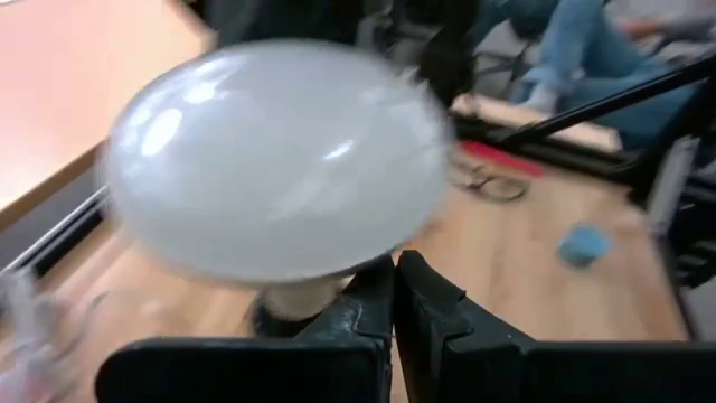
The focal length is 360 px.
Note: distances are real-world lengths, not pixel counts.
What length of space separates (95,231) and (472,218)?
496 millimetres

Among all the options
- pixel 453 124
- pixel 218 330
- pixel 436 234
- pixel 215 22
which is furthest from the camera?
pixel 453 124

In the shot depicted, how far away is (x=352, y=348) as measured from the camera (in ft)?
0.11

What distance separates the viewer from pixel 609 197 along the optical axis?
59.6cm

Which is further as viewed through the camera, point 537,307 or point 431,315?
point 537,307

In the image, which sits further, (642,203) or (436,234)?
(642,203)

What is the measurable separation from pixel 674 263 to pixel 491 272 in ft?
0.93

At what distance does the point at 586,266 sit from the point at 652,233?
6.25 inches

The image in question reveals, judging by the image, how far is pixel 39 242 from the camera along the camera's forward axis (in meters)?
0.41

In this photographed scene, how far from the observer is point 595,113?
55.2 cm

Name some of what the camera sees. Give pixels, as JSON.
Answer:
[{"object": "globe", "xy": [269, 157]}]

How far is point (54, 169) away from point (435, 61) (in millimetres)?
593

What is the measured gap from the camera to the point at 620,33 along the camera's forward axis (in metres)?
1.28

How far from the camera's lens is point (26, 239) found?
16.99 inches

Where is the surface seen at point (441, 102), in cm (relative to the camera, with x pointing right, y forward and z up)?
(13.8, 61.8, 17.5)

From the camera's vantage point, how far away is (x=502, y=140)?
0.63 m

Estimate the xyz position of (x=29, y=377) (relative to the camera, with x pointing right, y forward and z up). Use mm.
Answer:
(-299, 326, -156)

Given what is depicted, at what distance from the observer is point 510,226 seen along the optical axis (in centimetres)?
52.5
